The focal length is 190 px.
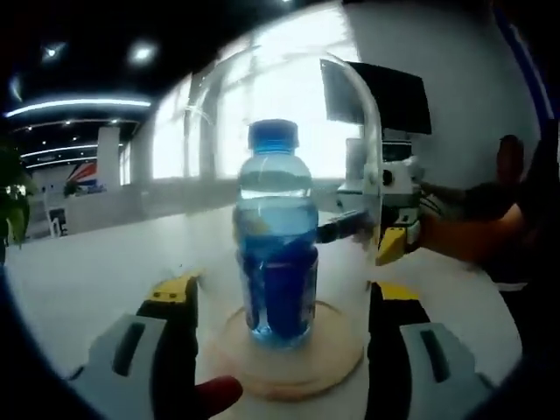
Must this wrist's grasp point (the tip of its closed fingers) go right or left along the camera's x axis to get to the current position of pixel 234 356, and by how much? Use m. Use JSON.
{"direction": "left", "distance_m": 0.047}

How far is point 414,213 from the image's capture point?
0.653 ft

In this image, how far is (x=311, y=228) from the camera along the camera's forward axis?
0.133 metres

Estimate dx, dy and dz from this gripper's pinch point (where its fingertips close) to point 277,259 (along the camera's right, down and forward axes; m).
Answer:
(-0.002, -0.013, -0.001)

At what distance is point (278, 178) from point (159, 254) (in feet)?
1.504

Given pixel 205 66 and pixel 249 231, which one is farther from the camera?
pixel 205 66

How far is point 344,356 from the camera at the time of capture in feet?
0.449

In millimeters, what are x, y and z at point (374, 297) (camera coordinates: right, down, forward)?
(53, 55, 91)

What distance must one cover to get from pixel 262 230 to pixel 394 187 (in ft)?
0.661

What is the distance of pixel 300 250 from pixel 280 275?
2.3cm

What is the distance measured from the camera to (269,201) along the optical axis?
12.2 centimetres

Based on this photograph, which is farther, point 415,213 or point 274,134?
point 415,213

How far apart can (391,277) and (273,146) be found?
32.2cm

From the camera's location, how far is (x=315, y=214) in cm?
13.8

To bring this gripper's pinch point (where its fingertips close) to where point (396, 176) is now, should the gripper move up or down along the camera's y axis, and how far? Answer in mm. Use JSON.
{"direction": "up", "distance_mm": 90}

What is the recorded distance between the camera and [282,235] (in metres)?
0.123

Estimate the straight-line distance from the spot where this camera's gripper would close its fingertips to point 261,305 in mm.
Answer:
38

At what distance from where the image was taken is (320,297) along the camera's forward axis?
0.262 meters

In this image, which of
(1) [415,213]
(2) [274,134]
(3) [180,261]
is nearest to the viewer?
(2) [274,134]

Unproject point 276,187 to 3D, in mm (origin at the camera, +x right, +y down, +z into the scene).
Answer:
(-5, -11, 123)

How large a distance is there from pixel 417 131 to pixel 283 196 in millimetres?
1075

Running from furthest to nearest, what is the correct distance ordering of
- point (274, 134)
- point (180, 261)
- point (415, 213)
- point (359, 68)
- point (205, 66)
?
point (205, 66), point (359, 68), point (180, 261), point (415, 213), point (274, 134)

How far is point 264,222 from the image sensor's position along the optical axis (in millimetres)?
122

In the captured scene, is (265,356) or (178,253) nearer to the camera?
(265,356)

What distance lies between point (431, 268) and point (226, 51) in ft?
9.099

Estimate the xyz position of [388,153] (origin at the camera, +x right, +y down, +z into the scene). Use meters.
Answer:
(0.560, -0.278, 0.871)

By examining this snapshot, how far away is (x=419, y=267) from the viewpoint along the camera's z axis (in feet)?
0.980
